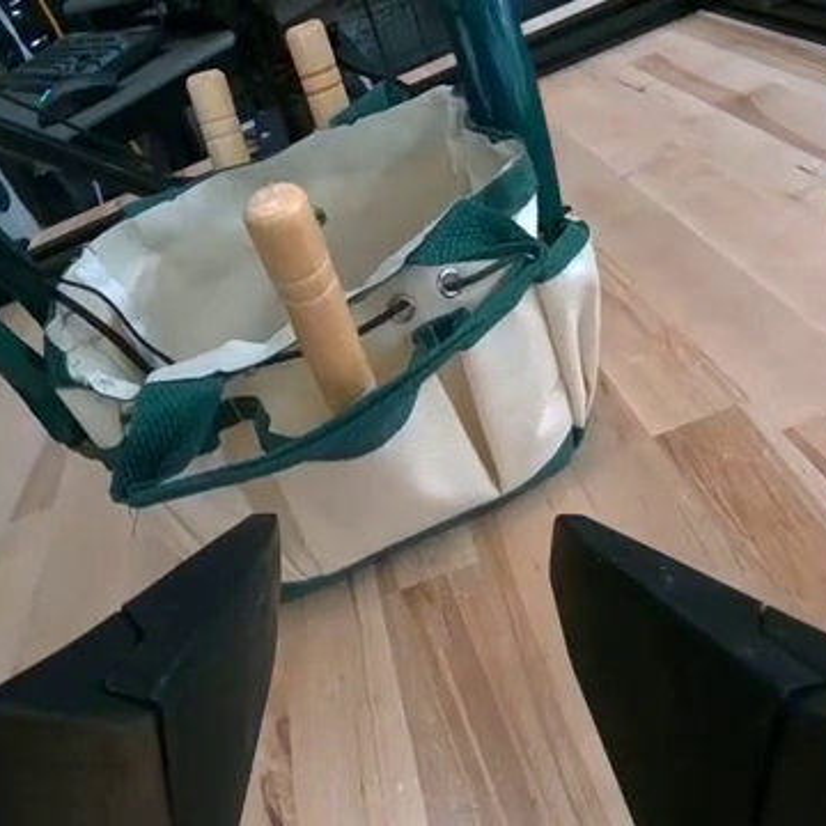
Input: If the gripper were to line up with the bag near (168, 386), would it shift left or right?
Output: Left, judging by the image.
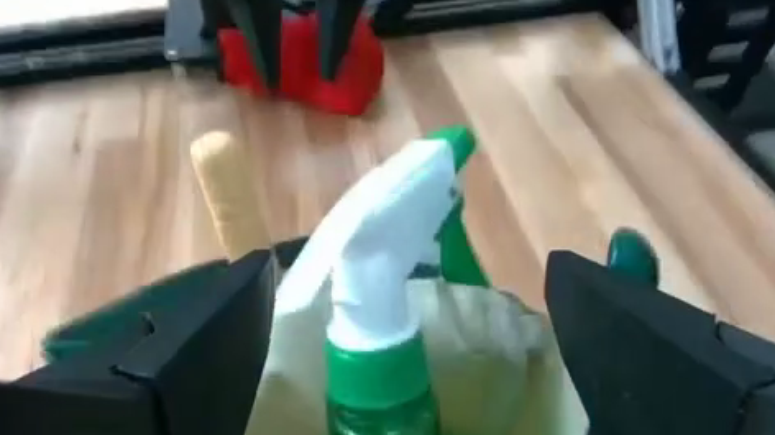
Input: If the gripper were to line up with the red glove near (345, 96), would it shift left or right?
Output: Left, judging by the image.
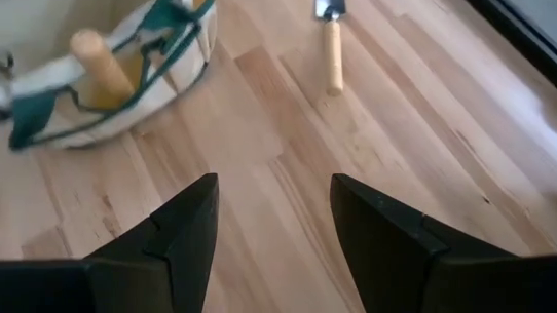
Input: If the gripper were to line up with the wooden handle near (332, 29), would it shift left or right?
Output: Right, judging by the image.
